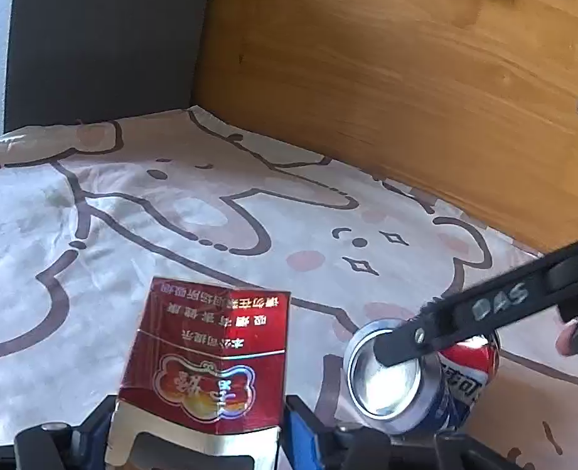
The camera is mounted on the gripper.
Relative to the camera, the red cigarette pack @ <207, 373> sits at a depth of 12.9 cm.
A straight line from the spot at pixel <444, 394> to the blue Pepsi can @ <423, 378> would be 1.8 cm long.
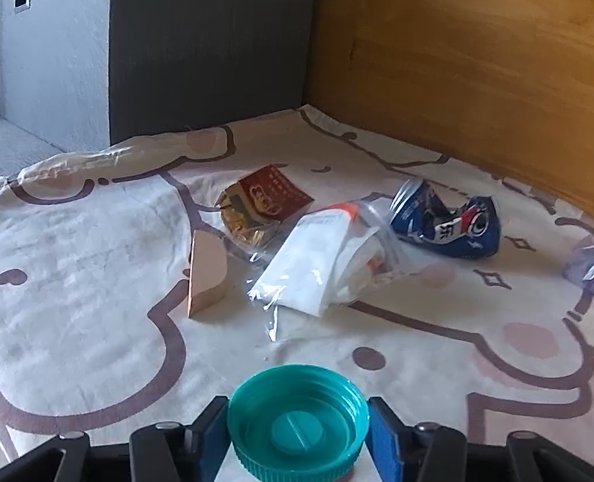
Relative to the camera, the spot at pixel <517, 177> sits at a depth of 54.9 cm.
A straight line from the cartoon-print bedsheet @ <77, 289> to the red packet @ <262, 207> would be 16.7 cm long.
